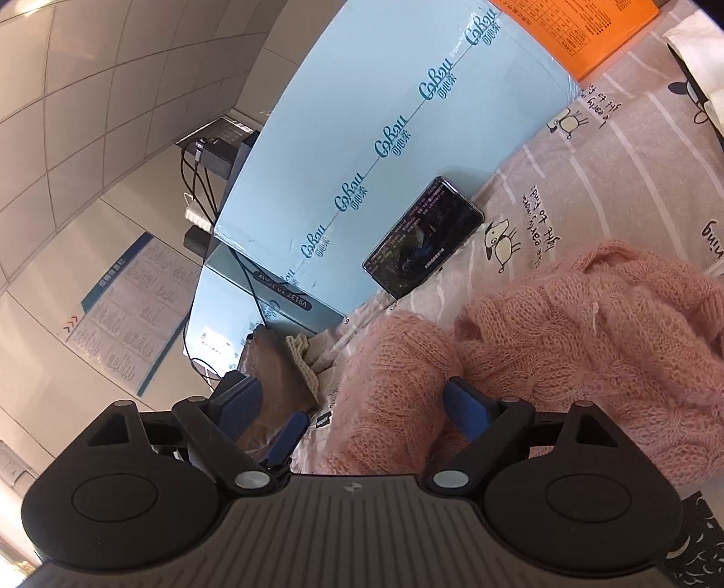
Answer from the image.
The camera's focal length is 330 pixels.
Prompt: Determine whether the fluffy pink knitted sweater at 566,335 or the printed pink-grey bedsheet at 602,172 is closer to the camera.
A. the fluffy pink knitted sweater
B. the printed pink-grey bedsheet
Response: A

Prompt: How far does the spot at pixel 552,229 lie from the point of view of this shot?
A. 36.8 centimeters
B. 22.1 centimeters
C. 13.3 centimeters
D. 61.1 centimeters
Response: B

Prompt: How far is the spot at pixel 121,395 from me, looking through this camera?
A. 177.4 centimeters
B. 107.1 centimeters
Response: A

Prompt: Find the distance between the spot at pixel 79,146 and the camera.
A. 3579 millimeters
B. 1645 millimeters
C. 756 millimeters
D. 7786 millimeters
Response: B

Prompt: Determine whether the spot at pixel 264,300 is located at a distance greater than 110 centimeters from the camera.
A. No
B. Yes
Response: A

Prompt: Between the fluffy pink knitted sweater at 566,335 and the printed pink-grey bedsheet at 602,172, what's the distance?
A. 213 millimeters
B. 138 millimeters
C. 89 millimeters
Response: B

